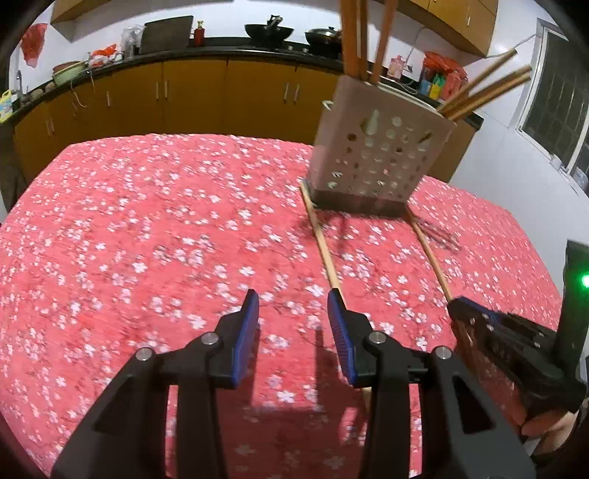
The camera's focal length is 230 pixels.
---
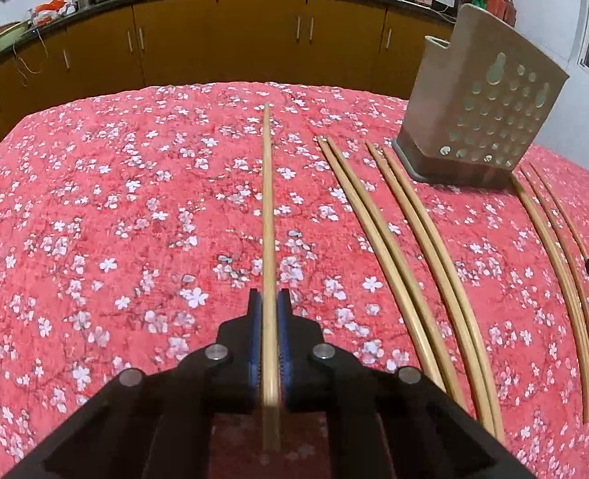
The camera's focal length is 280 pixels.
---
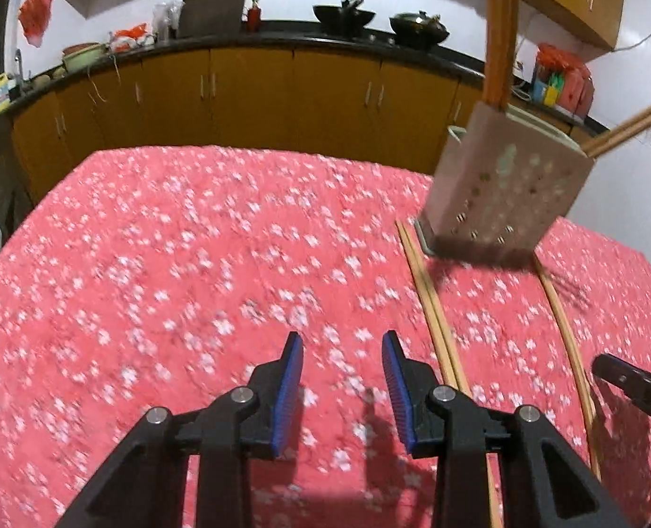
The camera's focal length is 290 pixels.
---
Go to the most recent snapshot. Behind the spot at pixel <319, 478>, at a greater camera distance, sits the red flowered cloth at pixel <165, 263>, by 8.7 cm.
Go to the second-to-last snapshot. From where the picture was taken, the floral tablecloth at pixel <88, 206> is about 15.2 cm away.
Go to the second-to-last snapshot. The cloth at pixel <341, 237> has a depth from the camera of 16.1 cm.
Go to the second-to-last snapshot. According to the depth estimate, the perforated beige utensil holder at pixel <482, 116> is 15.5 cm from the camera.
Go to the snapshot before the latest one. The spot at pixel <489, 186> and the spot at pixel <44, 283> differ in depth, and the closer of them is the spot at pixel <44, 283>.
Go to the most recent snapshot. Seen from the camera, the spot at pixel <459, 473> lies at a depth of 4.7 cm.
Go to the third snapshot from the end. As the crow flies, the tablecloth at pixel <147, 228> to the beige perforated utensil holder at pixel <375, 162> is 23.1 cm.
